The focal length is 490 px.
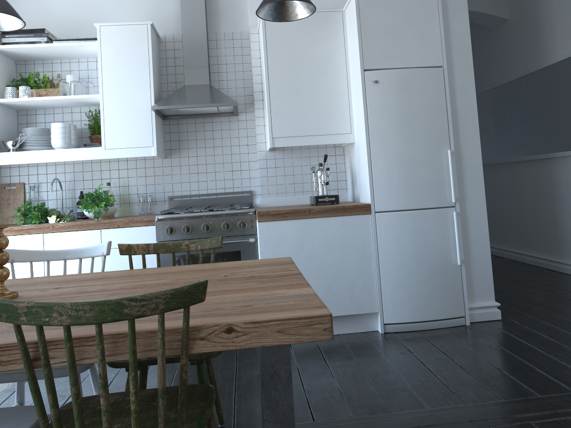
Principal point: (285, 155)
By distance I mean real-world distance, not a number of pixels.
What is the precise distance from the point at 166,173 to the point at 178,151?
207mm

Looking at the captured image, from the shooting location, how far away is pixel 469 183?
3.52 metres

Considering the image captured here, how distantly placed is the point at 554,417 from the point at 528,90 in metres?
3.96

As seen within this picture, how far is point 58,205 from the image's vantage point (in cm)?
400

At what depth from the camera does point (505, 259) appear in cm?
581

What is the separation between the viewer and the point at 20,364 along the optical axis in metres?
1.10

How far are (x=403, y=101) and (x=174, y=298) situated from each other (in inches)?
105

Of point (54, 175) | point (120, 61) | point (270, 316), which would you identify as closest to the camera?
point (270, 316)

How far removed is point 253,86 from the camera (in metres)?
4.07

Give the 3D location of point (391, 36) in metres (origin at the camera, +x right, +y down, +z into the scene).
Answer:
(0.75, -0.84, 3.47)

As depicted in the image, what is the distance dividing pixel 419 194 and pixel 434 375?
1.22m

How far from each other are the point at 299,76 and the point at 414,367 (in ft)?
6.98

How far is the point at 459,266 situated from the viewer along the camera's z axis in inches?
134

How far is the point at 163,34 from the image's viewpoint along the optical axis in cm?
418

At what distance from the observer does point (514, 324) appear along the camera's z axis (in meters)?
3.34

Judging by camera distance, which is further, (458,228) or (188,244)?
(458,228)

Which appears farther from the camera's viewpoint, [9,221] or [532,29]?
[532,29]

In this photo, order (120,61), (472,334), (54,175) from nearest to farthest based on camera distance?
1. (472,334)
2. (120,61)
3. (54,175)

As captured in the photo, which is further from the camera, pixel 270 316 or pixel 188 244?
pixel 188 244

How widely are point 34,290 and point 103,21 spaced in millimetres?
2927

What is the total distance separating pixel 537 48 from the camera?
5.08m

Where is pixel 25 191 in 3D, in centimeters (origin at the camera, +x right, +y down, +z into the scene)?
(-211, 29, 399)

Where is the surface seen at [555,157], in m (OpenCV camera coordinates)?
(2.70, 0.02, 4.91)
